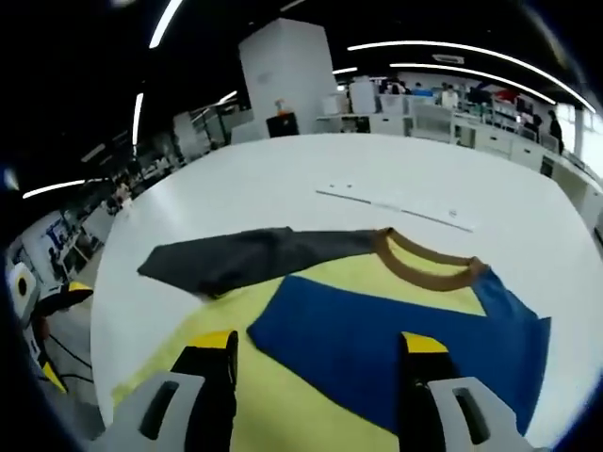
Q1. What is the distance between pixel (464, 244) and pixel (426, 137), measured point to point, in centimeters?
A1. Around 198.3 cm

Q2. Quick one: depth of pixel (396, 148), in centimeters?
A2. Around 56.4 cm

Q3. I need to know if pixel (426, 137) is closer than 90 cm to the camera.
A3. No

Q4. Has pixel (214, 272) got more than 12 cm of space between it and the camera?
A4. Yes

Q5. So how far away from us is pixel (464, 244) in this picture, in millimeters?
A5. Around 208 mm

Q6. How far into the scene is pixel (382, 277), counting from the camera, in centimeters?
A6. Around 19.4 cm

